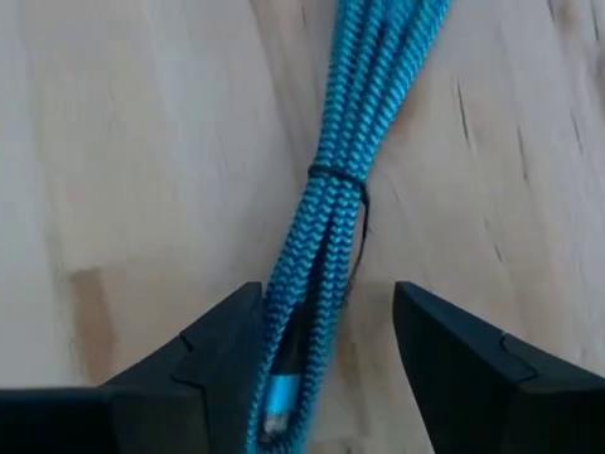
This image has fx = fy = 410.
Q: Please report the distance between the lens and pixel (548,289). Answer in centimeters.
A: 10.7cm.
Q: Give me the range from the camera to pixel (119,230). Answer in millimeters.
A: 132mm.
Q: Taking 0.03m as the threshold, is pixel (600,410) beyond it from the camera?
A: Yes.
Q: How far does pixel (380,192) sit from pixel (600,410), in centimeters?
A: 7.8cm.
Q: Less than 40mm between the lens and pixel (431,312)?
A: No.
